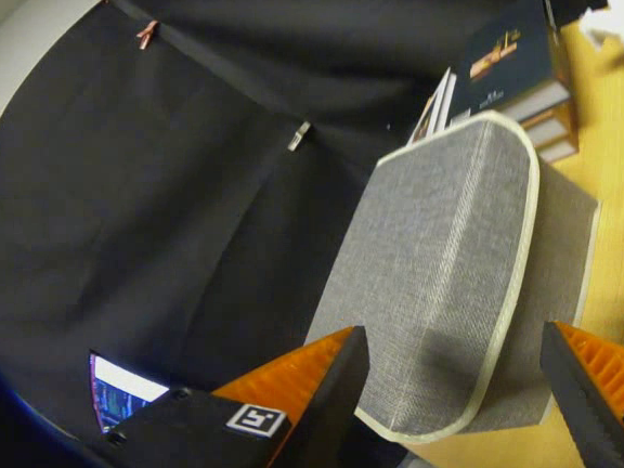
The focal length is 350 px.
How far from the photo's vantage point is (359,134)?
3.790ft

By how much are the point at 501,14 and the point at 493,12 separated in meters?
0.186

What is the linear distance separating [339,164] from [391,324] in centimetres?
106.2

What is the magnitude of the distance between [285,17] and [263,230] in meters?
0.727

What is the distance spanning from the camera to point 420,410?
0.183 metres

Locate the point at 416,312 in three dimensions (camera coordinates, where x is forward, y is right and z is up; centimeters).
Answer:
(20.8, 6.1, -5.6)

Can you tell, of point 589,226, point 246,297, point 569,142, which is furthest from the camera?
point 246,297

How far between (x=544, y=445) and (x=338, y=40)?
103.0cm

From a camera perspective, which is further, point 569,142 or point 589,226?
point 569,142

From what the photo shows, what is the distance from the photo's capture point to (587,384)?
75mm

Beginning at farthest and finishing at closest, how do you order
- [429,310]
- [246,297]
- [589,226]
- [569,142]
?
[246,297] → [569,142] → [589,226] → [429,310]

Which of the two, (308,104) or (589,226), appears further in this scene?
(308,104)

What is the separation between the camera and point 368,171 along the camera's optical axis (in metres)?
1.249

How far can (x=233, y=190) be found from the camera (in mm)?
1153

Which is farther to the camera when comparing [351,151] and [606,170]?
[351,151]

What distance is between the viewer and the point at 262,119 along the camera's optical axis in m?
1.208

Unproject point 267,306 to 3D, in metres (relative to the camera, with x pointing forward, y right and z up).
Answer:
(1.114, -0.155, -0.257)

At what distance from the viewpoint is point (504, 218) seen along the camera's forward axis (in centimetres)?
21.6

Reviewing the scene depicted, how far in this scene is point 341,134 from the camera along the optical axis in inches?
46.46

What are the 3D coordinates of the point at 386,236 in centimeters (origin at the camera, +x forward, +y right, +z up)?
(29.4, 6.2, -0.3)

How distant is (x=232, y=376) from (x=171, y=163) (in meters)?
0.781

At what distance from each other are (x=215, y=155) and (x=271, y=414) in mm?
1173

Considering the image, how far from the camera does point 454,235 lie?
20.9cm
